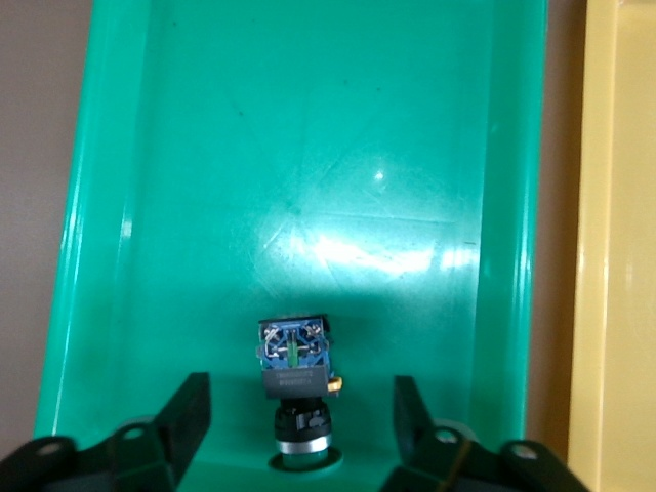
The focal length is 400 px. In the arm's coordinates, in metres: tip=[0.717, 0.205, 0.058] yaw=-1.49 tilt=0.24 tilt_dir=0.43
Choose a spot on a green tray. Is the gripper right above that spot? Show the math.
Green tray: pixel (285, 158)
Going straight down, the gripper lands at: (313, 377)
Offset right in the picture ≈ -0.019 m
Offset up in the picture ≈ 0.120 m
Picture right, in the arm's axes = (cos(yaw), sin(yaw)) = (cos(-1.49), sin(-1.49)) = (0.081, -0.997)
Picture up, in the arm's axes = (-sin(yaw), cos(yaw)) = (0.997, 0.081)
Move = offset right × picture right + offset up × picture up = -0.019 × (0.081, -0.997) + 0.120 × (0.997, 0.081) = (0.118, 0.029) m
Target = tip + move = (0.717, 0.205) + (0.118, 0.029) = (0.835, 0.234) m
Distance to move = √(0.118² + 0.029²) = 0.122 m
Lined up (within 0.02 m)? 0.122 ≥ 0.02, so no
